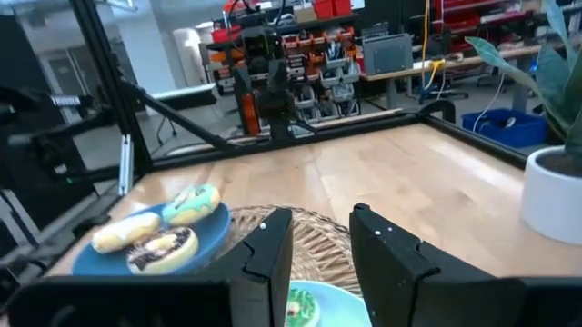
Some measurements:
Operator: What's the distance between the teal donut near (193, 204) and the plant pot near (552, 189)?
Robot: 395 millimetres
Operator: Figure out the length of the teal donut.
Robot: 77 millimetres
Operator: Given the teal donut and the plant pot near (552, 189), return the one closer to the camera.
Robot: the plant pot
